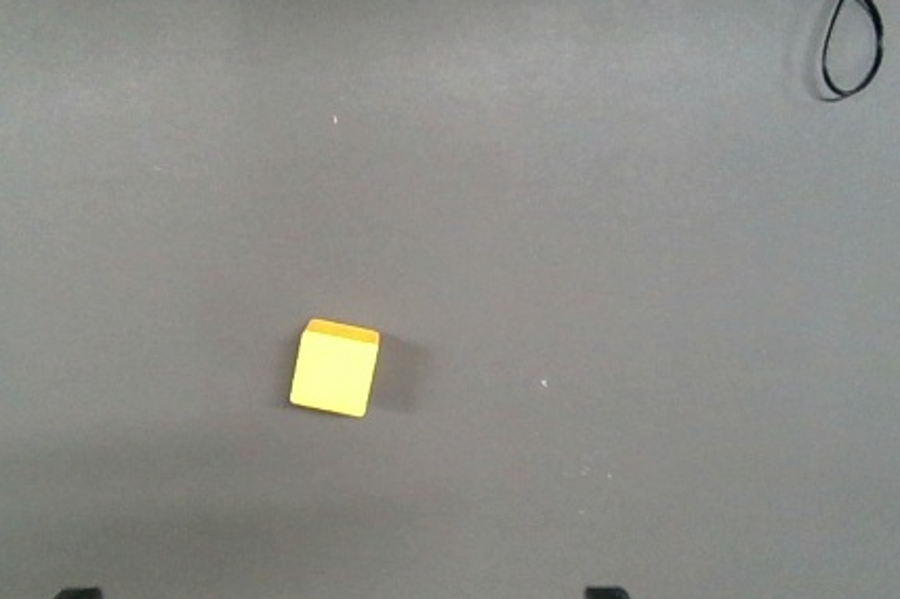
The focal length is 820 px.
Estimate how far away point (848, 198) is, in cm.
55.7
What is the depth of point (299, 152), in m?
0.56
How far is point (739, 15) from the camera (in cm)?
53.9
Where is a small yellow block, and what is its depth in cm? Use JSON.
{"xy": [337, 358], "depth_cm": 52.8}
